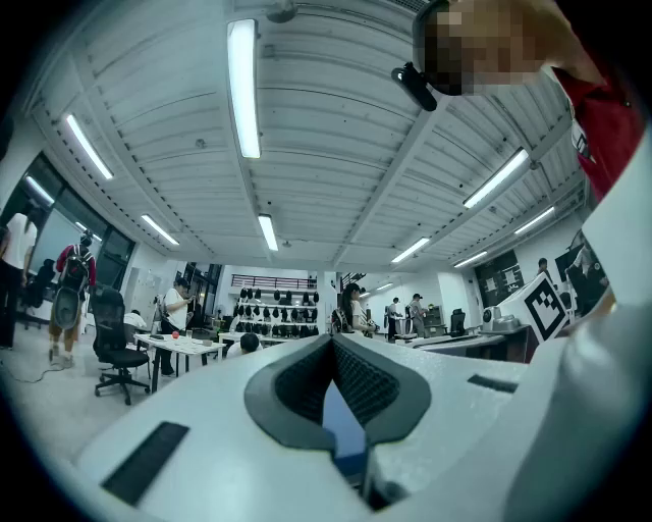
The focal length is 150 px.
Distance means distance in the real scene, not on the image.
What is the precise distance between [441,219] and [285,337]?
4.534 meters

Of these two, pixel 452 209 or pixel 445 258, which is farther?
pixel 445 258

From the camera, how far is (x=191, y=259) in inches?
154.37

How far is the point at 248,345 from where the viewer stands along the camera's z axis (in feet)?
4.894

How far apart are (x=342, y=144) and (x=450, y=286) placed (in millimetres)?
5343

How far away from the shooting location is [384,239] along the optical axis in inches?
144.41

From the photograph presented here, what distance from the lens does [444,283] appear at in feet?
14.353

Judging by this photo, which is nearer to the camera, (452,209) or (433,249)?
(452,209)

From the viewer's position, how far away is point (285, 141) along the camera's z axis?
156.2 cm

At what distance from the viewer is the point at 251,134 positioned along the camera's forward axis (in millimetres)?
1114

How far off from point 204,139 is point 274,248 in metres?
2.352

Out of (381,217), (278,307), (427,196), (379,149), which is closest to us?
(379,149)

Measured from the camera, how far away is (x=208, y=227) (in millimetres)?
3040

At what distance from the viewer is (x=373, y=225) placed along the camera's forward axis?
317.7 cm

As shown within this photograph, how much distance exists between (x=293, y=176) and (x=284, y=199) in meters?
0.505

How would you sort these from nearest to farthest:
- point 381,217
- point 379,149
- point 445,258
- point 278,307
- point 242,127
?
1. point 242,127
2. point 379,149
3. point 381,217
4. point 278,307
5. point 445,258

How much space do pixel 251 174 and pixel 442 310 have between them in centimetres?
589.0

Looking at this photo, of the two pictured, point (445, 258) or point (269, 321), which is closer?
point (269, 321)

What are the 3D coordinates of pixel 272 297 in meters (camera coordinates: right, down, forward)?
(-1.443, 1.008, 3.801)

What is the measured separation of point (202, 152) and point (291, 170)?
4.226 ft

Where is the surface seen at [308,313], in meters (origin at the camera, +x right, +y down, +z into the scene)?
(-0.511, 1.403, 3.771)

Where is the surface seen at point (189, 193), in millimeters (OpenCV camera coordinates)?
(-2427, -1145, 2050)

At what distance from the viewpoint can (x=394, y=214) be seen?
283.1 centimetres
